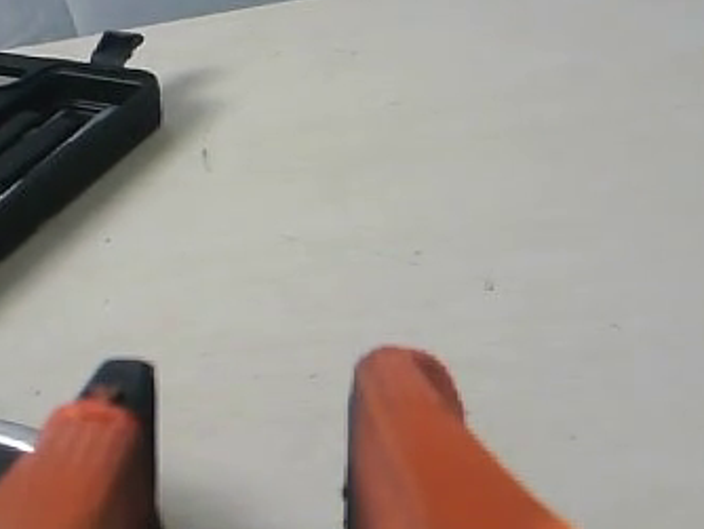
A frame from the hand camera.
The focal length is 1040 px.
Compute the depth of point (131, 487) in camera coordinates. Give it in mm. 99
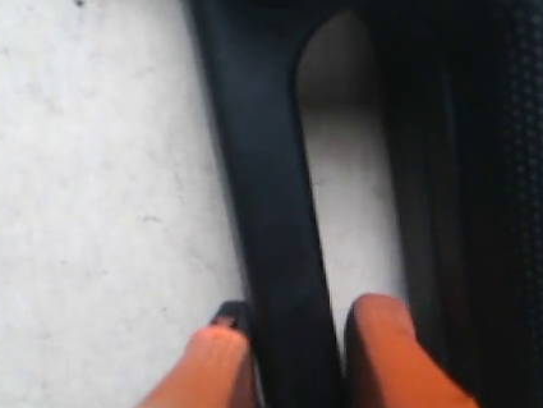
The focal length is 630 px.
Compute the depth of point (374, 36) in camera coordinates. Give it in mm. 119
